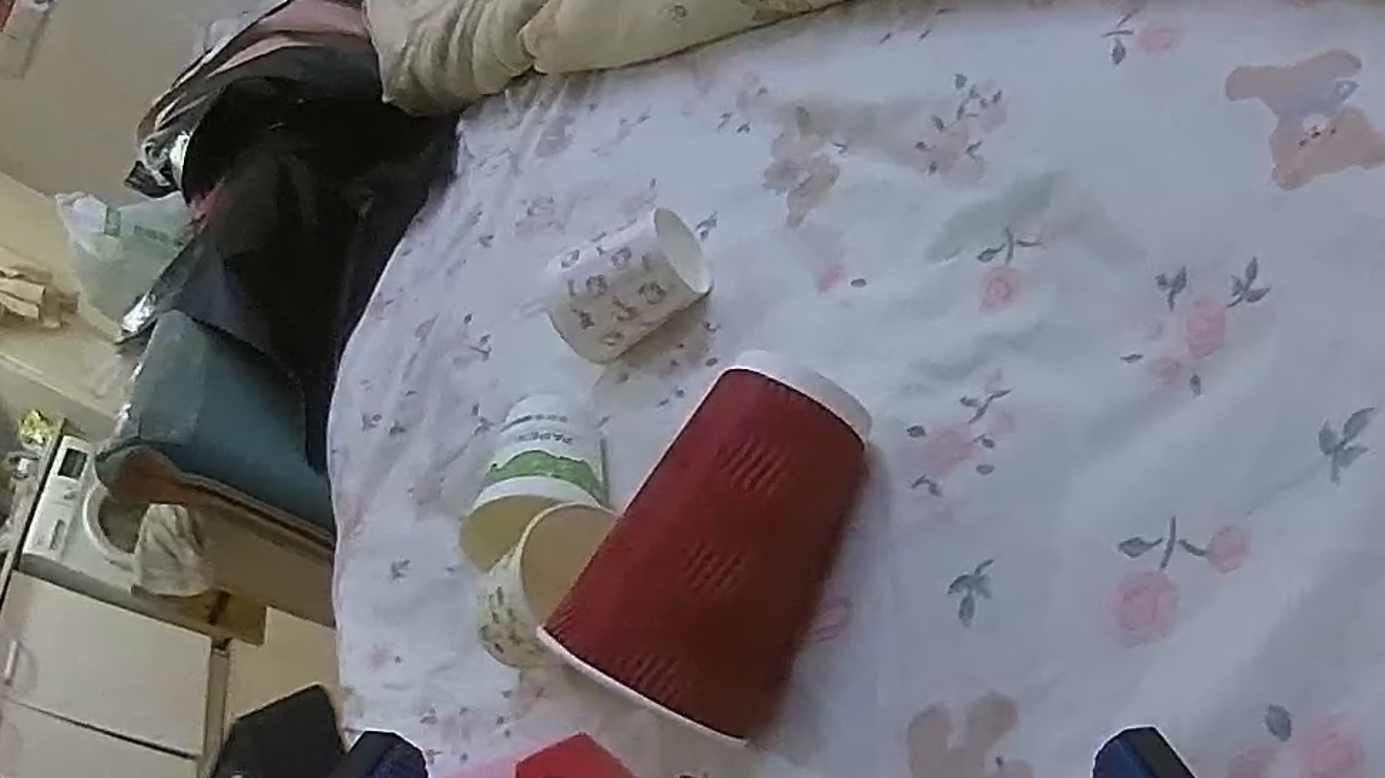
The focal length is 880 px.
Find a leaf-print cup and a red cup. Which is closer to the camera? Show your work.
Leaf-print cup: at (616, 285), depth: about 43.9 cm
Red cup: at (694, 602), depth: about 28.8 cm
Depths: 28.8 < 43.9
Answer: red cup
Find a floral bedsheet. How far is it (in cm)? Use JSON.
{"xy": [1382, 382], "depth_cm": 20.1}
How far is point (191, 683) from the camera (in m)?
2.37
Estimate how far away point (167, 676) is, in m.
2.30
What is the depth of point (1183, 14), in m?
0.28
